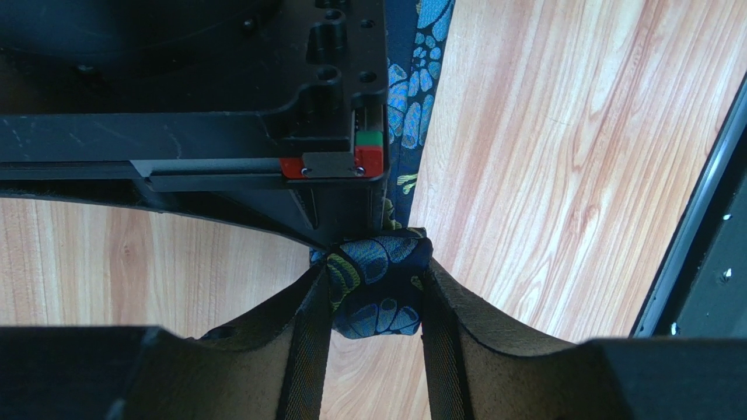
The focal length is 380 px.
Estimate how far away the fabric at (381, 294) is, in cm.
13.2
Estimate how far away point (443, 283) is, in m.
0.109
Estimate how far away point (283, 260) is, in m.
0.168
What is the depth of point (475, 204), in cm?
17.7
